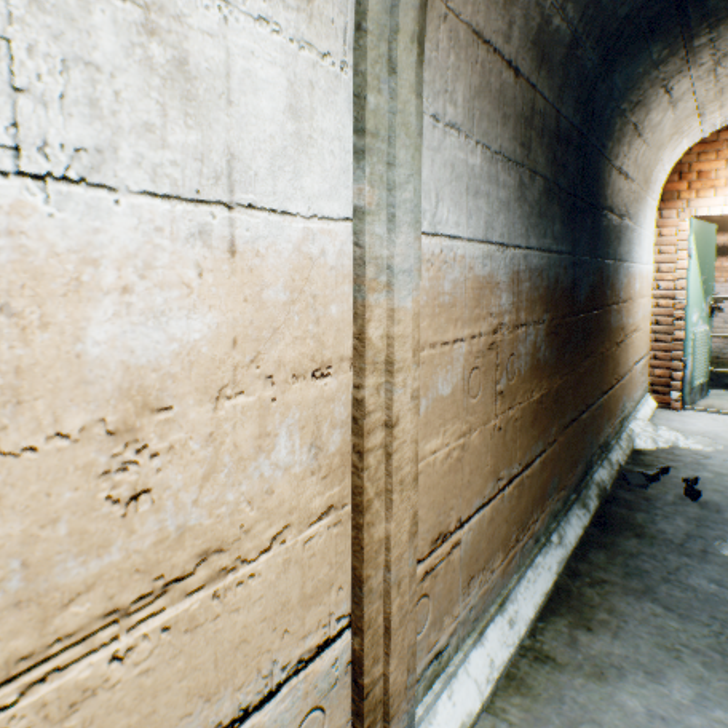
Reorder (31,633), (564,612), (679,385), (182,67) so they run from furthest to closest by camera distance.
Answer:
(679,385) > (564,612) > (182,67) > (31,633)

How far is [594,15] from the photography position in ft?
7.28

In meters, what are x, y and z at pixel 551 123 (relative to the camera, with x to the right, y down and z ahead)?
(0.87, -1.13, 2.28)

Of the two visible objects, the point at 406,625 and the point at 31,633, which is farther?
the point at 406,625

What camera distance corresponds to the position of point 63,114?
630mm

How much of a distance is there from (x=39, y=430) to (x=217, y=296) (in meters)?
0.33

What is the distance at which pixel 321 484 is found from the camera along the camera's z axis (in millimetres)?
1172

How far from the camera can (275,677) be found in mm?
1118

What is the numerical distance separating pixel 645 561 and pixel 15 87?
322 cm

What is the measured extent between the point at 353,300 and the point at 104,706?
32.8 inches

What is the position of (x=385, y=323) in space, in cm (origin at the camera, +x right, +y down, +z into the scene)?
(5, -11, 125)

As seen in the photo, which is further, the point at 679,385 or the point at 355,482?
the point at 679,385

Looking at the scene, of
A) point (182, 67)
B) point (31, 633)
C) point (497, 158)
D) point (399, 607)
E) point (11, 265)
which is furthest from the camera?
point (497, 158)

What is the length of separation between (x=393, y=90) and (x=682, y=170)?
18.3 ft

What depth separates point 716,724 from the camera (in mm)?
1858

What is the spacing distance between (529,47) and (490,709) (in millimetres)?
2421

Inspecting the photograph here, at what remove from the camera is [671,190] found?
5445 mm

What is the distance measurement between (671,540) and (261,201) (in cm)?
312

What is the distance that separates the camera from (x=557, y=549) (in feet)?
9.02

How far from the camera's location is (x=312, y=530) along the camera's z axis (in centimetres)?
116

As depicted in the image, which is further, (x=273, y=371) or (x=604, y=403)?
(x=604, y=403)

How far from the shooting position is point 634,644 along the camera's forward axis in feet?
7.28

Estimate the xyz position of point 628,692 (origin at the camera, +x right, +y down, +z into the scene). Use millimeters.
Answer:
(940, 1150, 1982)
